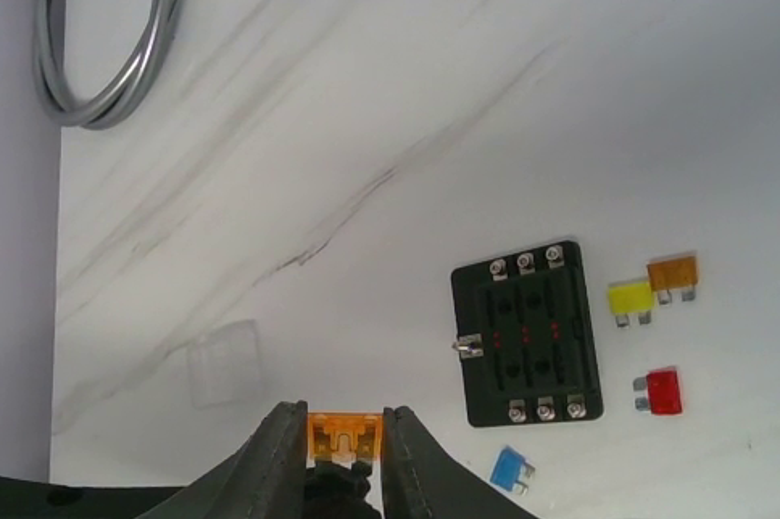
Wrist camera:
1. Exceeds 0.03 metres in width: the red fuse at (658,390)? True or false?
false
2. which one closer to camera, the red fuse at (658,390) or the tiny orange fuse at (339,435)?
the tiny orange fuse
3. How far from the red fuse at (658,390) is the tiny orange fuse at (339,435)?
0.185 metres
